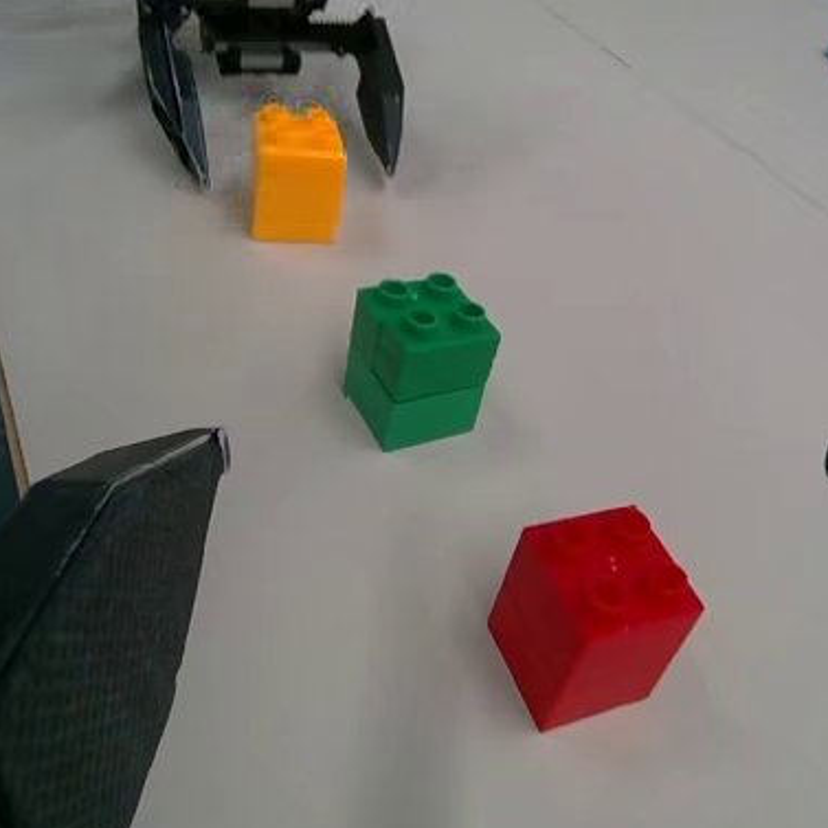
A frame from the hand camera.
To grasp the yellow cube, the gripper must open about 3.1 centimeters.
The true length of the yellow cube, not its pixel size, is 4.6 centimeters.
